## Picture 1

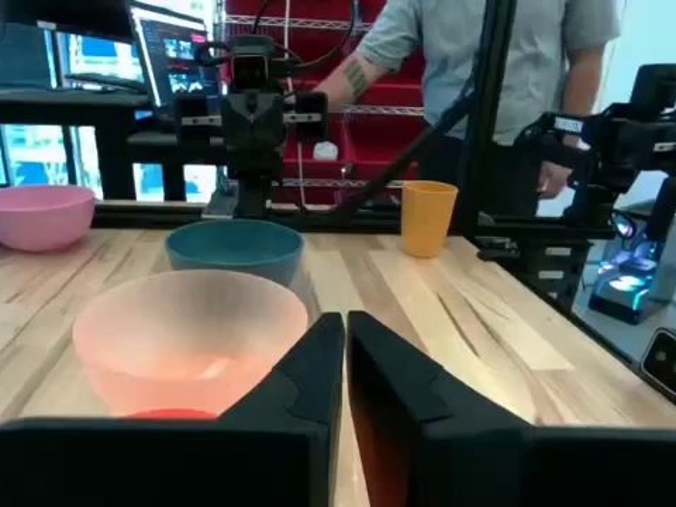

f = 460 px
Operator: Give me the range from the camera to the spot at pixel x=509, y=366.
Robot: 44 cm
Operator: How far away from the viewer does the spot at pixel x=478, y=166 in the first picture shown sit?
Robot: 78 cm
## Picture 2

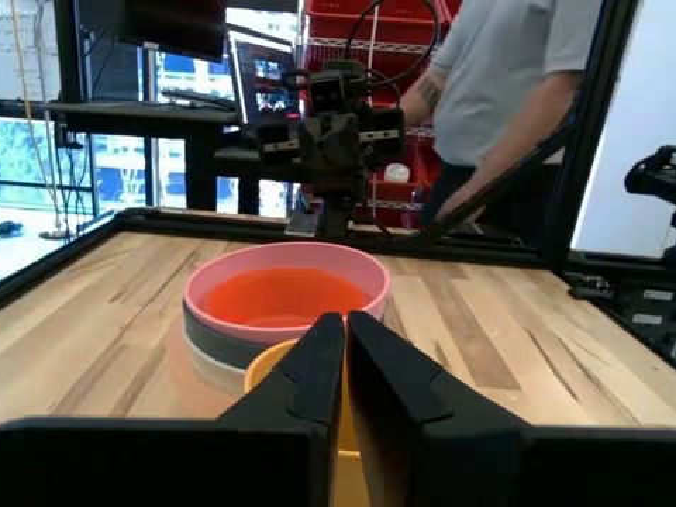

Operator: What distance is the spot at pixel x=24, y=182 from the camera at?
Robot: 304 cm
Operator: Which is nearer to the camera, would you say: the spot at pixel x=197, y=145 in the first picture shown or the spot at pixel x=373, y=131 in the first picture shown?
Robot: the spot at pixel x=197, y=145 in the first picture shown
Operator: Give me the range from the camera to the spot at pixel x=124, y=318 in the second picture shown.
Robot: 47 cm
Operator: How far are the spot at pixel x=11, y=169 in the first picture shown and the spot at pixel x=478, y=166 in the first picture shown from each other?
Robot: 318 cm
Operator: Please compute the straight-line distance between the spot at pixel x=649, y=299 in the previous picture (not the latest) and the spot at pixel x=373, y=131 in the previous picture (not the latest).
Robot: 164 cm
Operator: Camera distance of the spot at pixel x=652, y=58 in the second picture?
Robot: 242 cm
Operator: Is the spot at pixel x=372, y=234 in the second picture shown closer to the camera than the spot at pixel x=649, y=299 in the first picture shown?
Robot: yes
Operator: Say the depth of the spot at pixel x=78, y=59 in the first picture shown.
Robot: 240 cm
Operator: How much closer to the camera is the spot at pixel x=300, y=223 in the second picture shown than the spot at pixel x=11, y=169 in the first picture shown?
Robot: 204 cm
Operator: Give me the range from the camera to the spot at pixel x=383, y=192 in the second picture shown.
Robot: 205 cm
